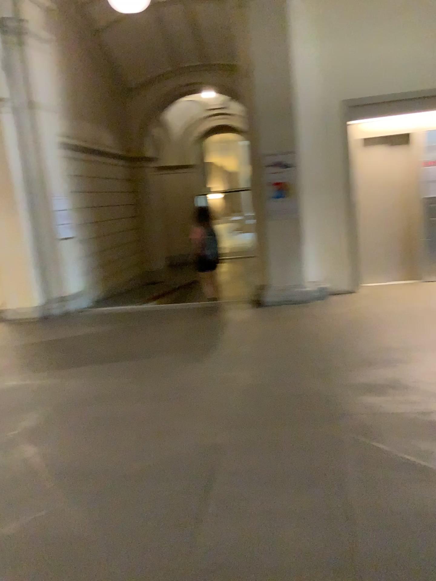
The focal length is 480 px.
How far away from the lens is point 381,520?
225cm

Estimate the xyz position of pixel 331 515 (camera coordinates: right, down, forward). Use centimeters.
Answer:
(55, 111, 232)

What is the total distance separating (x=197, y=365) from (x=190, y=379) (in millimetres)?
360

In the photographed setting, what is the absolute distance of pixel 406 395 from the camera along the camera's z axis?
352 centimetres

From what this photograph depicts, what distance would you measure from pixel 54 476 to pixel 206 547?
116 centimetres

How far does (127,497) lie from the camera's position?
2.62 meters

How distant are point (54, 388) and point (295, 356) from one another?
2.25 m

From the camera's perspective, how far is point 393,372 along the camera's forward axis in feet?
13.0

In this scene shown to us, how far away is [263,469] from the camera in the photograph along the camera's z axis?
108 inches

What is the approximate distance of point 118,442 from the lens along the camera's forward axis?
3.24 metres

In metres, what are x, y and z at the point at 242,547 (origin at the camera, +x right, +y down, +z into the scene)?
(0.12, 1.18, 2.17)

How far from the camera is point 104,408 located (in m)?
3.82

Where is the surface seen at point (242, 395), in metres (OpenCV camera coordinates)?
(0.21, 0.88, 3.82)

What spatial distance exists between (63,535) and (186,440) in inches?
39.7

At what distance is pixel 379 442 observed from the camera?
2.91 m

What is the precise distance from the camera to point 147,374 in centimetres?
453

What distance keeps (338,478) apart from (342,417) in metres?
0.72
